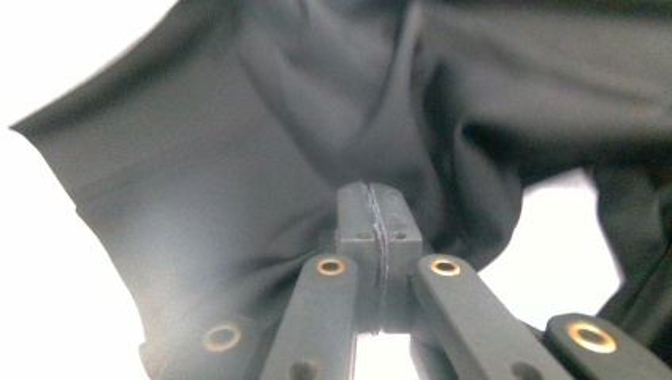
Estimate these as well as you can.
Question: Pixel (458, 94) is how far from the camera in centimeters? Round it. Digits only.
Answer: 13

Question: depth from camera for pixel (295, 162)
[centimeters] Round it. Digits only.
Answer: 13

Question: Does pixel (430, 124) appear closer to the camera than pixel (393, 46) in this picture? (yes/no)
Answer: Yes.

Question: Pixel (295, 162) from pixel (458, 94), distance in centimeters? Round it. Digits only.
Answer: 7

